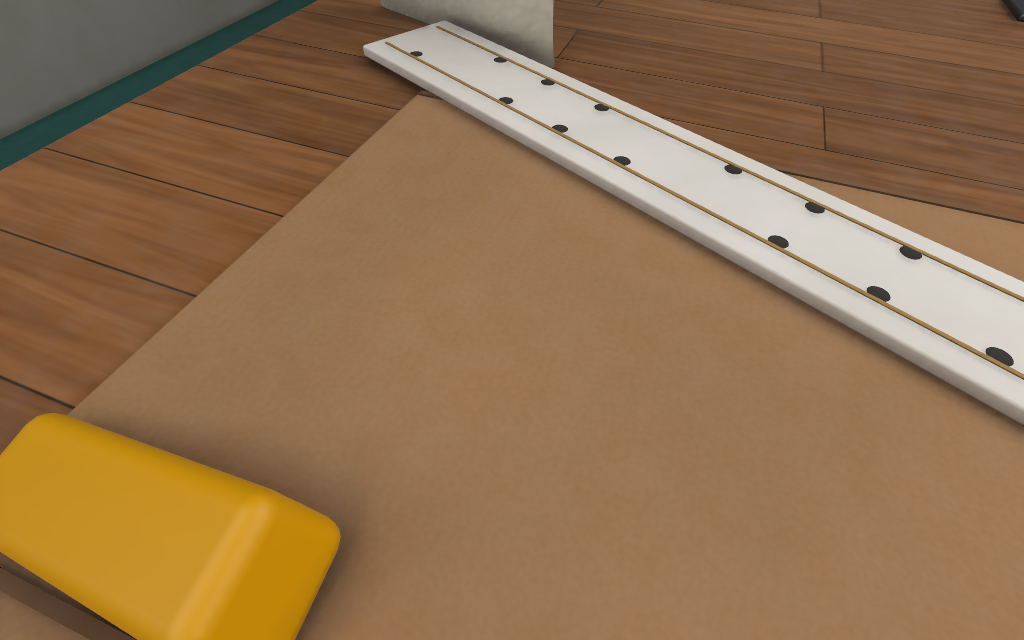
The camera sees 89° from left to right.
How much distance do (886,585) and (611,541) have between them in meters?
0.187

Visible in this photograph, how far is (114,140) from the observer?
0.710 metres

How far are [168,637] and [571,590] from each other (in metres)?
0.229

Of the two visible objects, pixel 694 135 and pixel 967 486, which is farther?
pixel 694 135

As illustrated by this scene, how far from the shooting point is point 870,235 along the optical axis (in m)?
0.578

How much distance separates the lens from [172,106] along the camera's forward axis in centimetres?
77.5

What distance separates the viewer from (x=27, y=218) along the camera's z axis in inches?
23.51

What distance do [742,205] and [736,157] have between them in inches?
4.16

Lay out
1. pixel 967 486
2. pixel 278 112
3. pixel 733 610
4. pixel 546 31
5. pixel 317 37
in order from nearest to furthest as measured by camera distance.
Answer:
1. pixel 733 610
2. pixel 967 486
3. pixel 278 112
4. pixel 546 31
5. pixel 317 37

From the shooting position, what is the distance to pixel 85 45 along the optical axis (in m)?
2.310

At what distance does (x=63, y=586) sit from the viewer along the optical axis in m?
0.297

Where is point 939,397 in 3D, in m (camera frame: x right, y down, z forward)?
(0.376, 0.068, 0.459)

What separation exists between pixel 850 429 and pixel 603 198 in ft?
1.176

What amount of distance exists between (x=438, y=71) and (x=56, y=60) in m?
2.415

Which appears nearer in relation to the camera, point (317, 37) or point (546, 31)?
point (546, 31)

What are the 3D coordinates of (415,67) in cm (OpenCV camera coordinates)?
(-15.3, -40.0, 82.5)

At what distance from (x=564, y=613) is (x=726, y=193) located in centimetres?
49.7

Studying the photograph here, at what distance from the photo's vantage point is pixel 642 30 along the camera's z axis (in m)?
1.022

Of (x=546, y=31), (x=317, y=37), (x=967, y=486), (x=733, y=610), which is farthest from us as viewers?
(x=317, y=37)

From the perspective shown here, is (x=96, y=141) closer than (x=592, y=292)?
No

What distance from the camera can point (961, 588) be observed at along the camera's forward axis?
356 millimetres

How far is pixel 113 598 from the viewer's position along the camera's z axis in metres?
0.278

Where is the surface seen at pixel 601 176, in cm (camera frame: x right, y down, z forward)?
(11.0, -17.6, 64.1)
